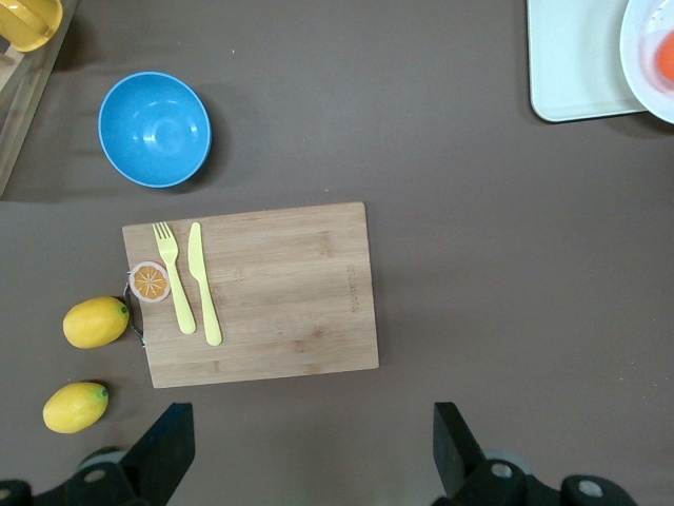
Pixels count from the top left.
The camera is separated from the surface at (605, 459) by 62.2 centimetres.
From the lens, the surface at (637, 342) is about 59.1 centimetres away.
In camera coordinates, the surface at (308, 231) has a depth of 55.1 centimetres.
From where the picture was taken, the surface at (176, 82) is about 48.3 centimetres away.
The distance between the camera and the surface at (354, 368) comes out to 58.4 centimetres.
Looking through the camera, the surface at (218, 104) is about 53.6 centimetres away.
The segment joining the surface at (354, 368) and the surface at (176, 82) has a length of 43.7 centimetres.
